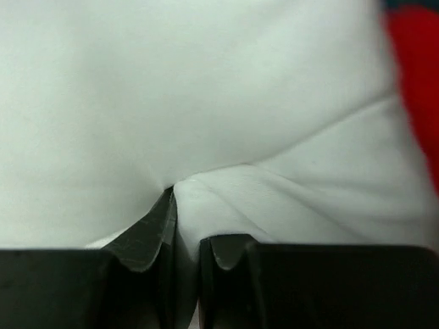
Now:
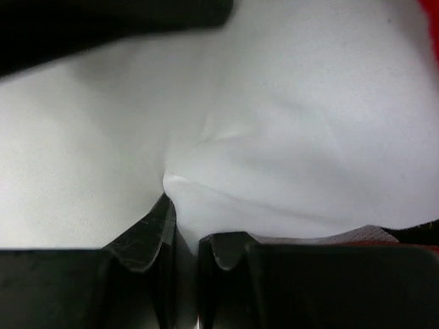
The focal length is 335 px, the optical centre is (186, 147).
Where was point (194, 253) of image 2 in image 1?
moved
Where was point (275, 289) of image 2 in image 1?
on the gripper
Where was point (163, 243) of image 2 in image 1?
on the gripper
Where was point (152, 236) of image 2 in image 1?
on the gripper
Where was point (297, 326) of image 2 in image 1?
on the gripper
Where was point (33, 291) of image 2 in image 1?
on the gripper
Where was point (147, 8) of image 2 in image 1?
moved
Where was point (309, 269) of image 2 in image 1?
on the gripper
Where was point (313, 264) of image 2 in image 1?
on the gripper
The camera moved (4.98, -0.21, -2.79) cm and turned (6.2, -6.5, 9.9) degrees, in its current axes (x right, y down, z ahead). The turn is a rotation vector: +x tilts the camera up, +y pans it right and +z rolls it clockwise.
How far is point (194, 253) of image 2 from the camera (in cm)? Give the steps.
Same point in image 1: it moved, so can't triangulate
Estimated depth ≈ 9.6 cm
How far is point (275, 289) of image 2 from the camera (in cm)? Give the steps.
Same point in image 1: it moves with the camera, so can't triangulate
Estimated depth ≈ 3.3 cm
